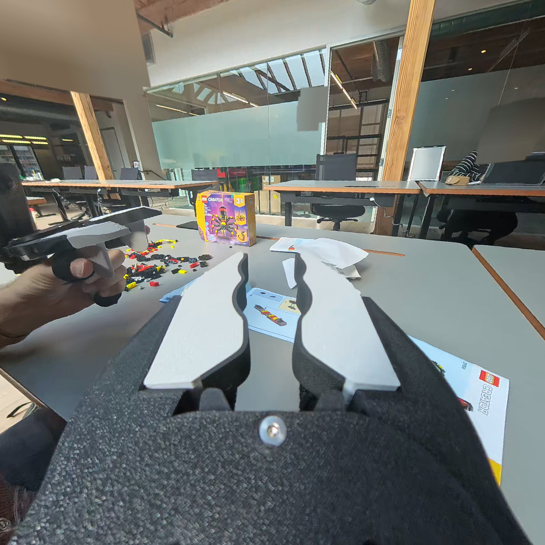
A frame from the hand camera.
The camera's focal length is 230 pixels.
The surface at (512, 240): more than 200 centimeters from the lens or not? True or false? True
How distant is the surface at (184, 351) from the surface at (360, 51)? 446.0 centimeters
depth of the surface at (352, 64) 319.8 centimeters
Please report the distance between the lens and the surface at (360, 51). 310.6 centimeters
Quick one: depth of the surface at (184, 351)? 7.0 centimeters
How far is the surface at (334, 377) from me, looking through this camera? 6.4 centimeters
